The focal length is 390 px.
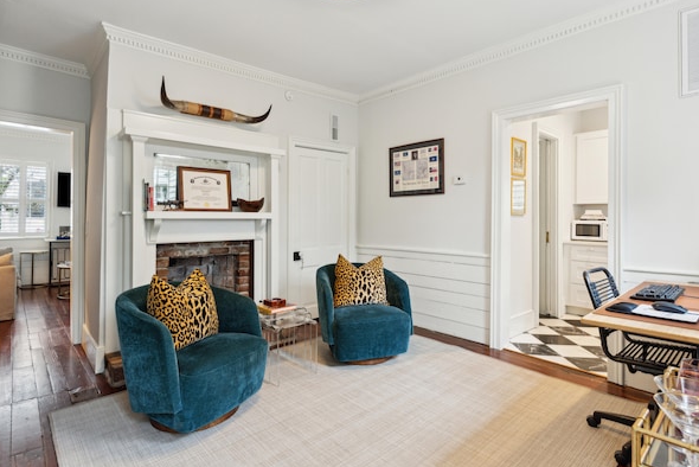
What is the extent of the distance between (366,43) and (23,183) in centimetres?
701

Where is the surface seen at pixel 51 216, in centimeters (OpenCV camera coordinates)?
(-561, -32, 712)

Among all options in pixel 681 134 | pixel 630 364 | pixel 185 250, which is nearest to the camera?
pixel 630 364

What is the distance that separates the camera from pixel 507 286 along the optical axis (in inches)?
146

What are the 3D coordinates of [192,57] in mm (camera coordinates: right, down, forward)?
(-1452, -1625, 3513)

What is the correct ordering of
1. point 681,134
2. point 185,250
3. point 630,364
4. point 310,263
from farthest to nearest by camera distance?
point 310,263 → point 185,250 → point 681,134 → point 630,364

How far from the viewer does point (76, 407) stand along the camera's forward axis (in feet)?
8.16

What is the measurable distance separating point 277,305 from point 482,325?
6.55 feet

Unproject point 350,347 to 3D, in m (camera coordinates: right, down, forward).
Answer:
(0.00, 0.92, 3.11)

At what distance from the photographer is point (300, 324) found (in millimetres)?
2972

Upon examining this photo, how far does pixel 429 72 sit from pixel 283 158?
5.90ft

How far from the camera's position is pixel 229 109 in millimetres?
3741

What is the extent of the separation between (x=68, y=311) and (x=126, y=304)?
3.92 metres

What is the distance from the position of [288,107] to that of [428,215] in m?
1.95

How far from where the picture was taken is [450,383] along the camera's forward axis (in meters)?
2.89

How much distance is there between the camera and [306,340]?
378cm

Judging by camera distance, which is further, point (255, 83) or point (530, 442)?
point (255, 83)

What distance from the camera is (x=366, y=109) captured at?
4877 millimetres

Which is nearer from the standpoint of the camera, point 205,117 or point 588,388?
point 588,388

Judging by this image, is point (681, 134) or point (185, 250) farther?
point (185, 250)

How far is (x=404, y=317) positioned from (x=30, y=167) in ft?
24.7

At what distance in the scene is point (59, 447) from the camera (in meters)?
2.05

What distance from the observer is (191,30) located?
10.3ft
